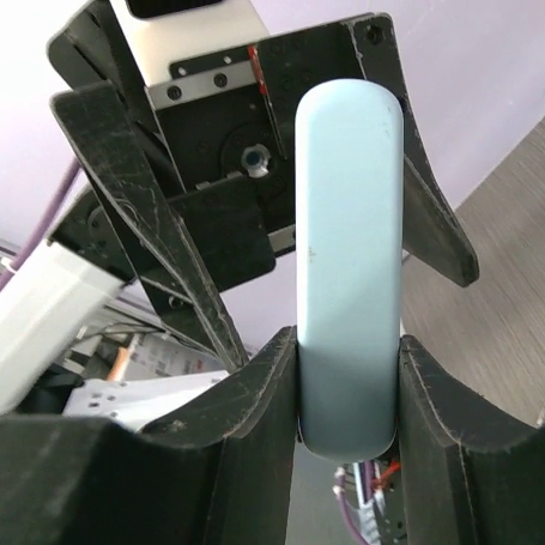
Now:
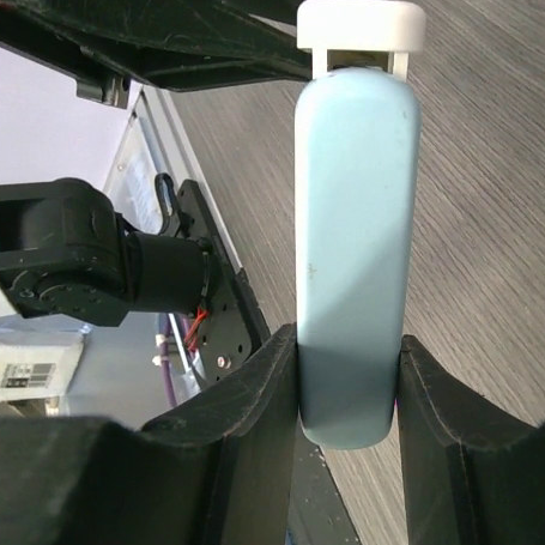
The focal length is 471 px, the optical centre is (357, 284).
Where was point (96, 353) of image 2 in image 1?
hidden
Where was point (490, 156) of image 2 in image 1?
out of view
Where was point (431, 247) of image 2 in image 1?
out of view
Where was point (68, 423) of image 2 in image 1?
on the gripper
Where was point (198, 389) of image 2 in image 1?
[372, 525]
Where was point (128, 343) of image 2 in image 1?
[301, 461]
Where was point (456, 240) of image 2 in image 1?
out of view
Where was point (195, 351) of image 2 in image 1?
[378, 491]
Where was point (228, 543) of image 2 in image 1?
on the gripper
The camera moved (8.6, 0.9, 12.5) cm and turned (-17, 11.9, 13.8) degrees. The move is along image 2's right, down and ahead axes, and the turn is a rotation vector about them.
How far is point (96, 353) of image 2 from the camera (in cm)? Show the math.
Same point in image 1: hidden, so can't triangulate
Depth ≈ 60.8 cm
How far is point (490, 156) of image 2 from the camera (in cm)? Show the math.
Same point in image 1: out of view, so can't triangulate
Depth ≈ 21.9 cm
